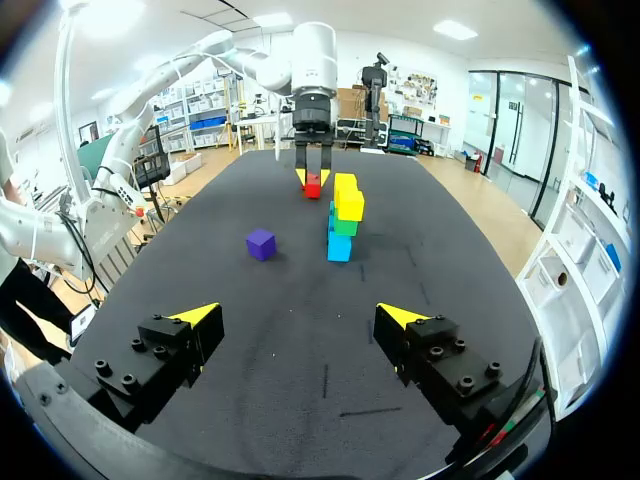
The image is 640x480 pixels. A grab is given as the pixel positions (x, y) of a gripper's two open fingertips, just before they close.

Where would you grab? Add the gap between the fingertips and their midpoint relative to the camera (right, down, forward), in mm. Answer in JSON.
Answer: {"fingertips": [[326, 205], [366, 209]], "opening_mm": 58, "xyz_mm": [57, -37, 296]}

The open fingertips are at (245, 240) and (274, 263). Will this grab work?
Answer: Yes

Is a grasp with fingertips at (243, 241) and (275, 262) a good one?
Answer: Yes

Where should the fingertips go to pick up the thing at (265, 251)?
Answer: [[241, 260], [281, 239]]

